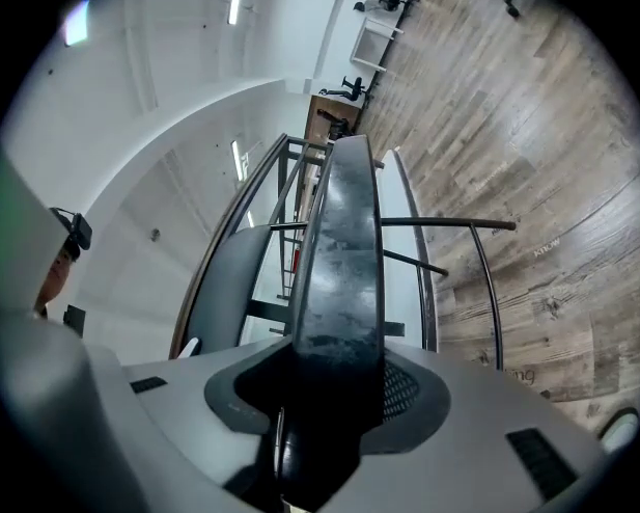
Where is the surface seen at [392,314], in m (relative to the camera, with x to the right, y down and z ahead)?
(0.386, 0.306, 0.755)

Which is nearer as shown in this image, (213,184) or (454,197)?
(454,197)

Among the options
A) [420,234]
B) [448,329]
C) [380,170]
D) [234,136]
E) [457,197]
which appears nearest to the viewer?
[448,329]

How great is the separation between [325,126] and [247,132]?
7.797 ft

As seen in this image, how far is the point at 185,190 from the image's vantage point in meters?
2.678

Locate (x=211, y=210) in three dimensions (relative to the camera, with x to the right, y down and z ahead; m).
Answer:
(-3.090, -1.323, 3.863)

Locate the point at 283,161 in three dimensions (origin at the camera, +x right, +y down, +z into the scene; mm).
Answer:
(-341, -886, 1319)

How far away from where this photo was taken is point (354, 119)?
3537 mm

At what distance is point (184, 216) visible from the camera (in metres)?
2.966

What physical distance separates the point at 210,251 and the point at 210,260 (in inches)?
1.38

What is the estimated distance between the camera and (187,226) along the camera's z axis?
10.439 feet

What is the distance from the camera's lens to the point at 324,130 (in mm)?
3941

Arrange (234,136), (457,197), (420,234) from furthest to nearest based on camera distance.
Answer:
(234,136) → (420,234) → (457,197)

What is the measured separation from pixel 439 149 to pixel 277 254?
23.072ft

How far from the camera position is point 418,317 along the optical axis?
1.896 ft

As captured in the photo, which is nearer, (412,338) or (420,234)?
(412,338)

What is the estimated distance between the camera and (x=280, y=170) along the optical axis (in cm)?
141.1

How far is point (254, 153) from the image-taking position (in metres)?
4.532

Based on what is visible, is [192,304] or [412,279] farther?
[412,279]

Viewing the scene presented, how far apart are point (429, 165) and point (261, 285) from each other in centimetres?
676.5

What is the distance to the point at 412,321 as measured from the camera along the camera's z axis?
602 mm

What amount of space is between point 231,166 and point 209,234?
212.3cm

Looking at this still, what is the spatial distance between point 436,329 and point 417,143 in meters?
1.224
